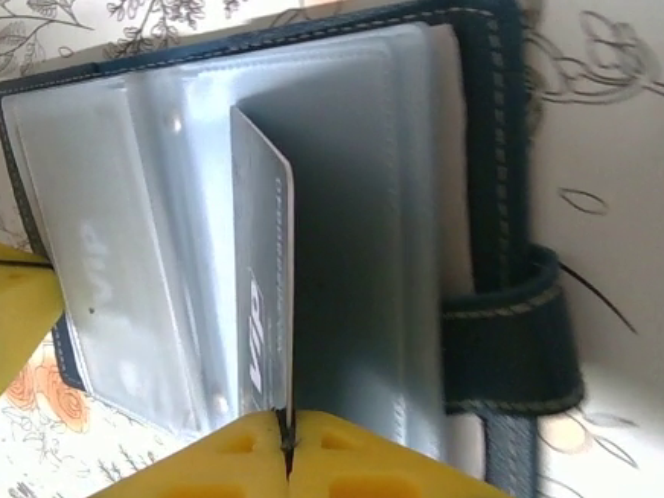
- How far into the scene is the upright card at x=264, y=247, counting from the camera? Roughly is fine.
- 4 inches
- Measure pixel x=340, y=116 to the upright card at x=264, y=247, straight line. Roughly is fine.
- 1 inch
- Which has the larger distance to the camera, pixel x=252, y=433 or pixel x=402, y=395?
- Pixel x=402, y=395
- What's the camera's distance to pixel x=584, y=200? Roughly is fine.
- 4 inches
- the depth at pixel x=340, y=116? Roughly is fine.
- 4 inches
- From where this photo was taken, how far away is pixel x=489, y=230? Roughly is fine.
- 4 inches
